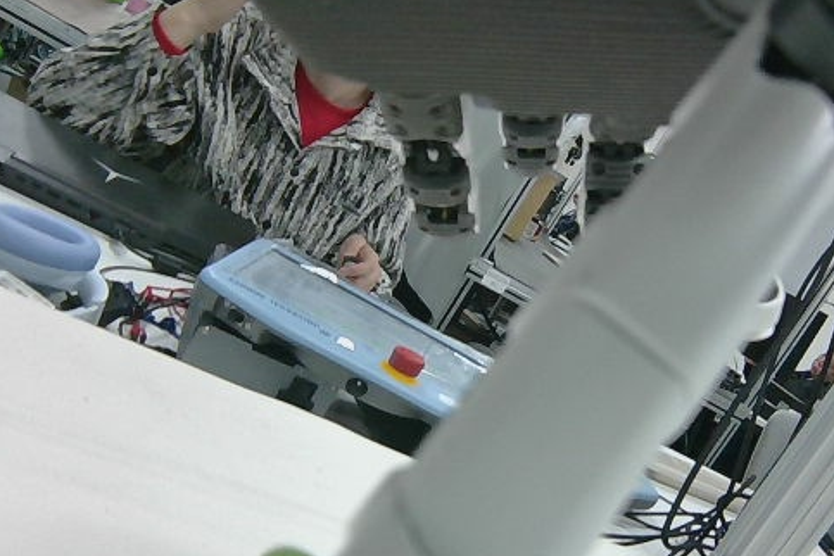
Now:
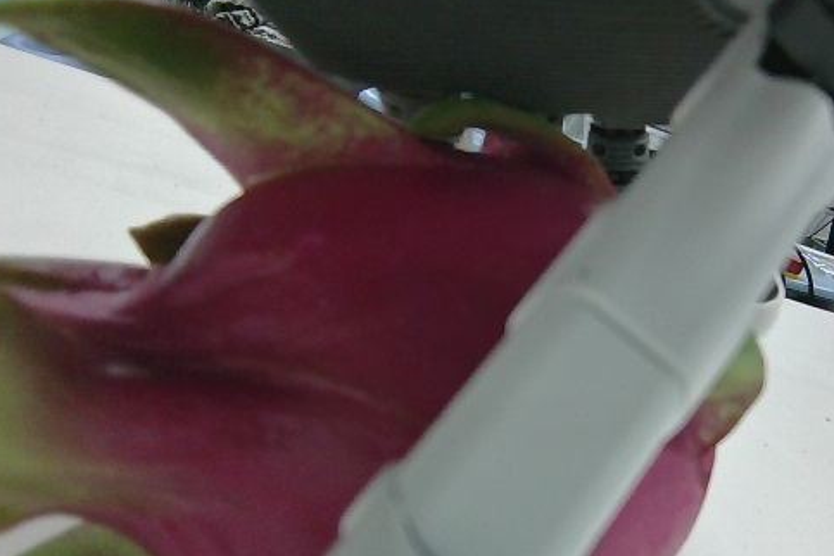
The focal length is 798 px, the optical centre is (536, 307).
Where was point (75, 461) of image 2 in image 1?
out of view
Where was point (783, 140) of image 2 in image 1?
moved
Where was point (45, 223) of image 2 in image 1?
out of view
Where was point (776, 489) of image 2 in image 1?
out of view
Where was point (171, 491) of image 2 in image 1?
out of view
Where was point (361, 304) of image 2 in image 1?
out of view
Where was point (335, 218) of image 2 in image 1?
out of view
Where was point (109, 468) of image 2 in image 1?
out of view
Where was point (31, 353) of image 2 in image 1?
out of view
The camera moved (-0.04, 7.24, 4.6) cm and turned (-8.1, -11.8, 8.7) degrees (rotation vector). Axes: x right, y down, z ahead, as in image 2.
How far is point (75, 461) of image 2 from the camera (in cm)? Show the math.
Match in image 1: out of view, so can't triangulate
Depth ≈ 7.6 cm
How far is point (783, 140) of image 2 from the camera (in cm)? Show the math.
Match in image 1: it moved, so can't triangulate
Depth ≈ 6.3 cm
